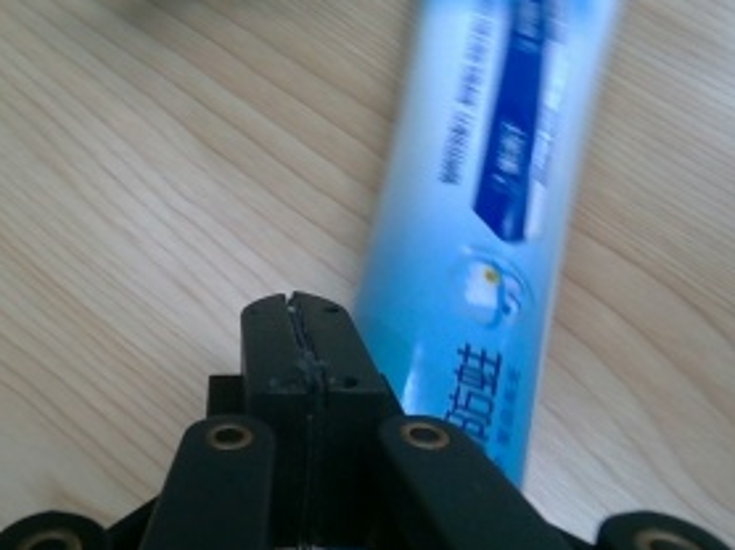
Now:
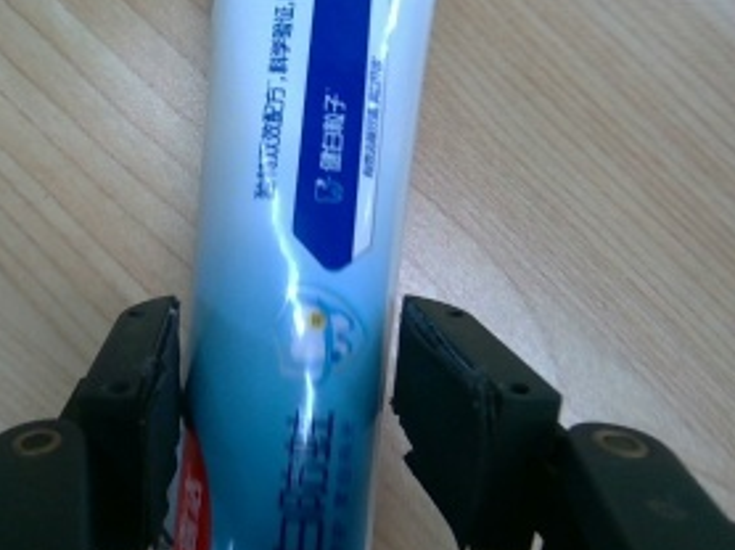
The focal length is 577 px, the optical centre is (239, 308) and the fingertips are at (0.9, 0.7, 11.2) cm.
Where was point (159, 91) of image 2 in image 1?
[335, 162]
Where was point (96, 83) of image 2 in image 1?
[279, 157]
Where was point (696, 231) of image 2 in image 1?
out of view
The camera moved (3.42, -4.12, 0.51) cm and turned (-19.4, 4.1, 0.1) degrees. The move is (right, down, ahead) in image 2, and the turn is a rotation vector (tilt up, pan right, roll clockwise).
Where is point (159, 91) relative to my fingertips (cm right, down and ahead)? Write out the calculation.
In image 1: (335, 162)
Lens distortion: small
With the camera's turn undone = (335, 162) rotated by (19.4, -4.1, -0.1) degrees = (304, -73)
Disparity in y = -73 - 91 = -164 px
Pixels from centre = -73 - 308 = -381 px
Depth = (focal length * move down - pixels from centre * move ahead) / disparity = (577 * (-4.12) - (-381) * 0.51) / (-164) = (-2377.24 - (-194.31)) / (-164) = -2182.93 / (-164) = 13.3 cm
Right of the camera = (x - centre x) * depth / focal length = (159 - 239) * 13.3 / 577 = -1.8 cm
Down from the camera = (y - centre y) * depth / focal length = (91 - 308) * 13.3 / 577 = -5.0 cm
From the fingertips = (right, down, depth) - fingertips = (-1.8, -5.0, 13.3) - (0.9, 0.7, 11.2) = (-2.7, -5.7, 2.1) cm
Between the fingers? no
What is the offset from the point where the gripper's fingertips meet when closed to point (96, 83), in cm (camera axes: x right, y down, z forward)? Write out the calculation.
In image 1: (279, 157)
Lens distortion: small
With the camera's turn undone = (279, 157) rotated by (19.4, -4.1, -0.1) degrees = (240, -81)
Disparity in y = -81 - 83 = -164 px
Pixels from centre = -81 - 308 = -389 px
Depth = (focal length * move down - pixels from centre * move ahead) / disparity = (577 * (-4.12) - (-389) * 0.51) / (-164) = (-2377.24 - (-198.39)) / (-164) = -2178.85 / (-164) = 13.3 cm
Right of the camera = (x - centre x) * depth / focal length = (96 - 239) * 13.3 / 577 = -3.3 cm
Down from the camera = (y - centre y) * depth / focal length = (83 - 308) * 13.3 / 577 = -5.2 cm
From the fingertips = (right, down, depth) - fingertips = (-3.3, -5.2, 13.3) - (0.9, 0.7, 11.2) = (-4.2, -5.9, 2.1) cm
Between the fingers? no
